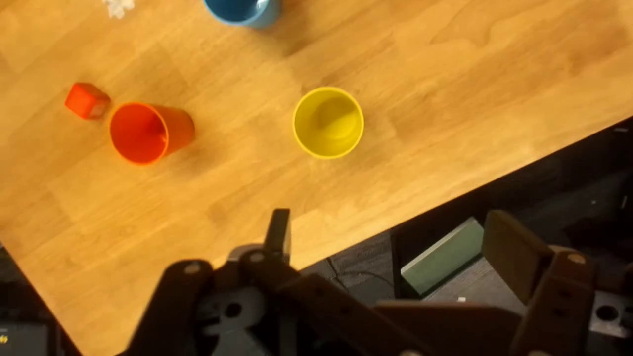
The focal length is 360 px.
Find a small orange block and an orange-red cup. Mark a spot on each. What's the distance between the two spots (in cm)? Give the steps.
Small orange block: pixel (86, 100), depth ≈ 49.0 cm
Orange-red cup: pixel (150, 127), depth ≈ 49.1 cm
Difference across the image ≈ 9.3 cm
Depth difference = 49.1 − 49.0 = 0.1 cm
Straight-line distance = √(difference across the image² + depth difference²) = √(9.3² + 0.1²) = 9.3 cm
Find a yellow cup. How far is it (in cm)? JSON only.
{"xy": [328, 121], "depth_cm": 47.5}
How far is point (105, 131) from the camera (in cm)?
53.4
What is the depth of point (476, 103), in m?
0.441
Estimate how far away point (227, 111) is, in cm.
49.7
